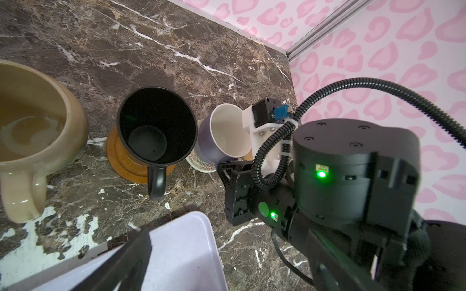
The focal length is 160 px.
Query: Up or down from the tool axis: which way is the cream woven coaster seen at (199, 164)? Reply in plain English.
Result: The gripper should go down.
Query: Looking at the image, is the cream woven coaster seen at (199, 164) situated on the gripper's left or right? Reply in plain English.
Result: Left.
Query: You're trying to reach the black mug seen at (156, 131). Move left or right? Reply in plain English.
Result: Left, as far as I can tell.
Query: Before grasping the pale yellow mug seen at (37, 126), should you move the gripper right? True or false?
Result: False.
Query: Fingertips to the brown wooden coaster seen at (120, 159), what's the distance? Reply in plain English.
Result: 220mm in a straight line.
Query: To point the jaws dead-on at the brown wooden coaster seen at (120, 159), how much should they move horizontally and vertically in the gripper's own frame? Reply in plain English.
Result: The gripper should go 156mm left and 39mm down.
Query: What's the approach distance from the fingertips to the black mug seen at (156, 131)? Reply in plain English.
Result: About 194mm, forward only.
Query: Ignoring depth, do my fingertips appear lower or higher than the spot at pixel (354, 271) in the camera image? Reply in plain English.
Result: The fingertips are higher in the camera image.
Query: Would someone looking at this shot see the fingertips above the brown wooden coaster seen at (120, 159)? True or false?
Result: False.
